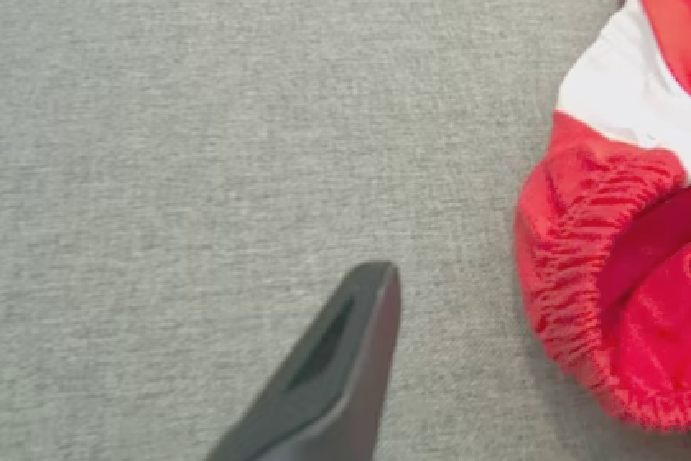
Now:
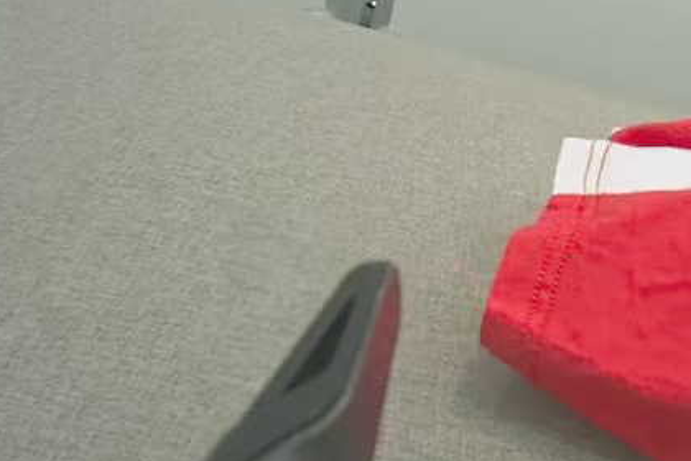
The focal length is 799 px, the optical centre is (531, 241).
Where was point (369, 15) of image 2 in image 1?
out of view
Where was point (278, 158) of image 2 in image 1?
out of view
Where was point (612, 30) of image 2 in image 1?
out of view
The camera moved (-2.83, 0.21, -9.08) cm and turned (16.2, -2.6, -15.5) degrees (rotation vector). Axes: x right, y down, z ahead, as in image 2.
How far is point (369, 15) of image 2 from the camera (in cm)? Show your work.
Match in image 1: out of view, so can't triangulate
Depth by eye ≈ 79.3 cm
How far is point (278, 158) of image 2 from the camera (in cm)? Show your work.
Match in image 1: out of view, so can't triangulate
Depth by eye ≈ 32.3 cm
